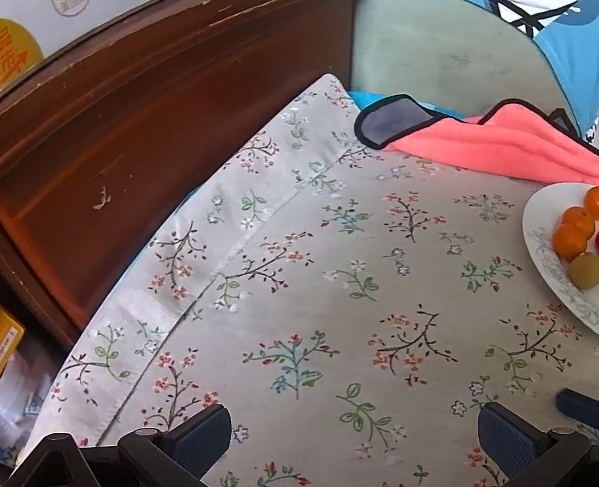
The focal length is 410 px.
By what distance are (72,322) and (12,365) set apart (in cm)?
17.2

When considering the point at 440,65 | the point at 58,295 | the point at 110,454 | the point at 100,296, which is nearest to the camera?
the point at 110,454

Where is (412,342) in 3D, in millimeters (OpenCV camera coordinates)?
(73, 63, 250)

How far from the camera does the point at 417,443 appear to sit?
20.4 centimetres

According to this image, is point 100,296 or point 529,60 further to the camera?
point 529,60

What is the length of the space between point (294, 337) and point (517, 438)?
17.9 cm

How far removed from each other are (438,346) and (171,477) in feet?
0.695

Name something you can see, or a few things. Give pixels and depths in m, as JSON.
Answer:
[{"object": "worktop", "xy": [355, 282], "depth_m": 0.285}]

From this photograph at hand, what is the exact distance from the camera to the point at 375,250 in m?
0.304

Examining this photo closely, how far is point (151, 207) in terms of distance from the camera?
0.298 m

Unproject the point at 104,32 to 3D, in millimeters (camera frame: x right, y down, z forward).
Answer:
(-126, -136, 212)

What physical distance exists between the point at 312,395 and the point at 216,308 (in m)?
0.096

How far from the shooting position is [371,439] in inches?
8.25

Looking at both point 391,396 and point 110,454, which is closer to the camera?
point 110,454

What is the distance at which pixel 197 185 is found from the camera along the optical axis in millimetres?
336

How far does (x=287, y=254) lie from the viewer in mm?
310

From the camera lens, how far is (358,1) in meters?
0.460

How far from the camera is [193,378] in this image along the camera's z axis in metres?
0.246
